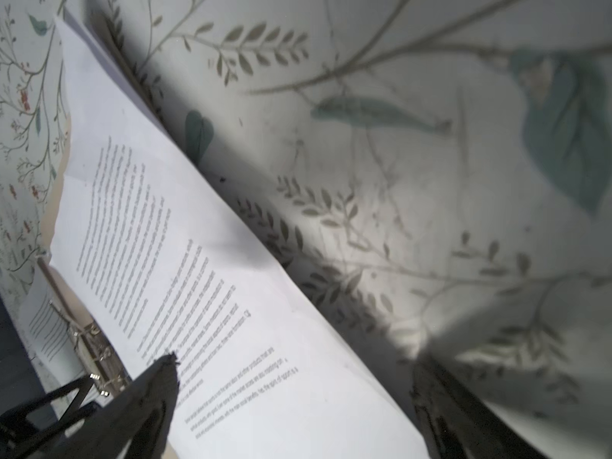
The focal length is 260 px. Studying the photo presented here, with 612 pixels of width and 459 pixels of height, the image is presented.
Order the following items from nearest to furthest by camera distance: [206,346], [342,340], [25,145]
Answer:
[342,340], [206,346], [25,145]

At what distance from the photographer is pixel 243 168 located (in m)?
0.11

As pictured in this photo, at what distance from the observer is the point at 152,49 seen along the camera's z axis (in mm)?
117

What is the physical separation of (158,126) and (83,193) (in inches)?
4.33

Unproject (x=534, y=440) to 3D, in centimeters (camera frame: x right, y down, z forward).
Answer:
(7.3, 6.3, 8.6)

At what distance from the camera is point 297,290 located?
0.377 feet

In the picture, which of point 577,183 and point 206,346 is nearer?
point 577,183

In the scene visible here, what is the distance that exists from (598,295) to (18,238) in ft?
1.72

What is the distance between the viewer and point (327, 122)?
3.48 inches

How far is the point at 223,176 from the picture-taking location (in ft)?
0.39

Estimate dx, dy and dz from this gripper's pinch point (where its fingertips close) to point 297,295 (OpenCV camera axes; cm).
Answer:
(0.0, -2.1, 2.1)

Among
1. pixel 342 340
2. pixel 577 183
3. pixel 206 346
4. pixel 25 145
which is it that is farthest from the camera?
pixel 25 145

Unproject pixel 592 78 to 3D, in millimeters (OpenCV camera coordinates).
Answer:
(63, -31, 58)

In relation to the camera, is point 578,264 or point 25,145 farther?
point 25,145

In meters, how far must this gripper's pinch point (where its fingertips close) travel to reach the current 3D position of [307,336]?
0.02

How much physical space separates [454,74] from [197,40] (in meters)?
0.10

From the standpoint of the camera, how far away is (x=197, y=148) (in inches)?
4.76

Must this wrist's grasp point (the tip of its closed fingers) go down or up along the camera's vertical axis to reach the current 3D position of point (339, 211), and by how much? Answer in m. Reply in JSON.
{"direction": "up", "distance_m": 0.055}

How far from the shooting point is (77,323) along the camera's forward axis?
0.28 metres

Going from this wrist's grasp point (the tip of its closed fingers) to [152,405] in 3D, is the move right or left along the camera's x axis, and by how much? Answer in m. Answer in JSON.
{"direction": "left", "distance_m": 0.041}

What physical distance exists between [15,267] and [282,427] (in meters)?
0.49

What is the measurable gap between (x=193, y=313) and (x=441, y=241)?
139 millimetres

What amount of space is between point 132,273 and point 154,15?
14.8 cm

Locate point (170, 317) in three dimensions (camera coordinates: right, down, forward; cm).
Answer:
(-9.1, 5.5, 17.0)

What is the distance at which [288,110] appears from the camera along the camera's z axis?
9.4 centimetres

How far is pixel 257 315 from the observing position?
12.9cm

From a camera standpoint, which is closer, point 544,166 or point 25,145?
point 544,166
